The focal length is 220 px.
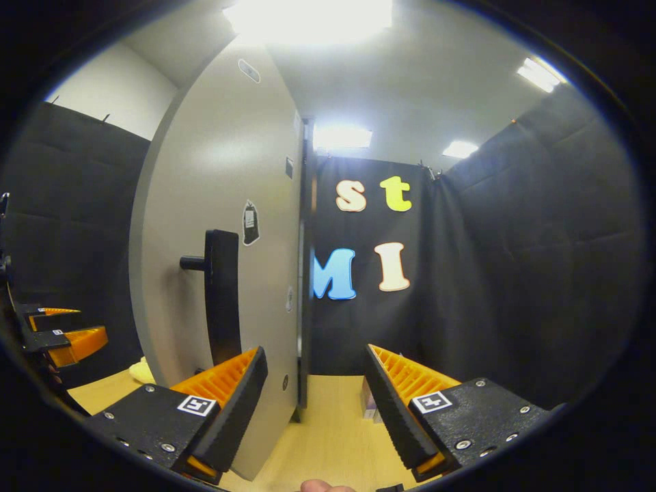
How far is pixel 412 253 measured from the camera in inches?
44.45

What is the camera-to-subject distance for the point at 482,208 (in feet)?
2.71

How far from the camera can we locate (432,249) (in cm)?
110.2

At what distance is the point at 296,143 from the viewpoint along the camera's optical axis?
0.41 meters

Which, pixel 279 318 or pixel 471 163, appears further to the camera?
pixel 471 163

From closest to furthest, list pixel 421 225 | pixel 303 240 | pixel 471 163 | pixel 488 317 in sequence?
pixel 303 240, pixel 488 317, pixel 471 163, pixel 421 225

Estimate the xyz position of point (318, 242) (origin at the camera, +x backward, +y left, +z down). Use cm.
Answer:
(-113.0, 5.1, -1.8)

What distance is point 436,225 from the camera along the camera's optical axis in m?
1.14

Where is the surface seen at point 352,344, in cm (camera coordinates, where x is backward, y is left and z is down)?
(-91.9, -12.5, 52.2)

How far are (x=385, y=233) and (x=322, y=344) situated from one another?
737mm

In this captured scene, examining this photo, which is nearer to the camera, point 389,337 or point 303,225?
point 303,225

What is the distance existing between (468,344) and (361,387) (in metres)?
0.50

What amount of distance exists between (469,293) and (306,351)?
801 millimetres

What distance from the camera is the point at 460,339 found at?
75.5 cm

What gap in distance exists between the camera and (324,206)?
4.087 feet

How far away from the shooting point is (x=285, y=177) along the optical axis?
1.153 ft

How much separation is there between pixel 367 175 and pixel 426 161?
1.811 ft

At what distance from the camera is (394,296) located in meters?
1.03

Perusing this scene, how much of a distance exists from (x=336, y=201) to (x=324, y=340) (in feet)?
2.84

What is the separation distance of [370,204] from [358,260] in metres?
0.41

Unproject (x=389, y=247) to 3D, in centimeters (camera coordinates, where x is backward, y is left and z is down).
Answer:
(-114.2, -33.1, 0.9)

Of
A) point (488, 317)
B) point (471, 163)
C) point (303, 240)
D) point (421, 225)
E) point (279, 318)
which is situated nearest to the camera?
point (279, 318)

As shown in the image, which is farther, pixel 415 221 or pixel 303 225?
pixel 415 221
